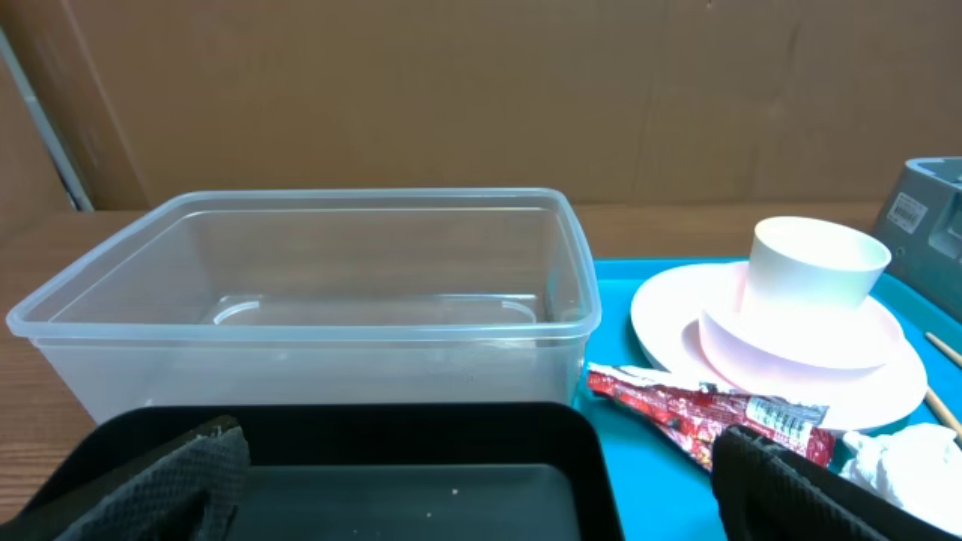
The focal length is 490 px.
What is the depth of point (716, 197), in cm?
60.2
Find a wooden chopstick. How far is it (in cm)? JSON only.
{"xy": [934, 400], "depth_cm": 30.8}
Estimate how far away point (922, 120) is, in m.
0.548
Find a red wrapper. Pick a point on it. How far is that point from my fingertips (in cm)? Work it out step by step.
Where the fingertips would meet: at (478, 445), depth ≈ 9.5 cm
Red wrapper: at (689, 408), depth ≈ 28.1 cm
Forward = object depth − fingertip depth = 28.1 − 9.5 = 18.6 cm
Right of the fingertips ≈ 12.0 cm
Down from the fingertips ≈ 4.5 cm
Distance = √(forward² + right² + down²) = √(18.6² + 12.0² + 4.5²) = 22.6 cm
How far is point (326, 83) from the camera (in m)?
0.554
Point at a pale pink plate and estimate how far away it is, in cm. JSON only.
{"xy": [874, 398], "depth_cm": 28.8}
